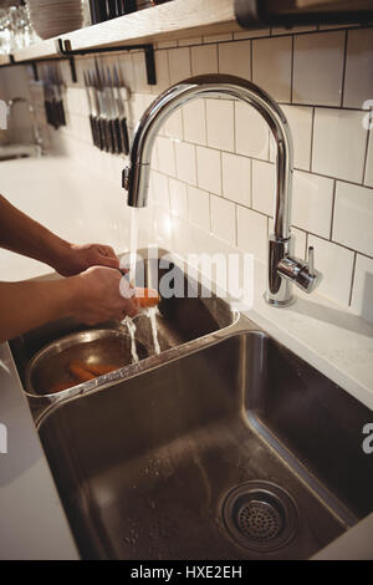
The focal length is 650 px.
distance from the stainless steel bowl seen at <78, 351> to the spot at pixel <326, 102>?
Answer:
648 millimetres.
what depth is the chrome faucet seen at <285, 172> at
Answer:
938 millimetres.
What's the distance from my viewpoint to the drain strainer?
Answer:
940 millimetres.
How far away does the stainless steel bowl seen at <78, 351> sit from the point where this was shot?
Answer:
1260 millimetres.
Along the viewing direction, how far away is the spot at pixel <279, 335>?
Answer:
1010 millimetres.
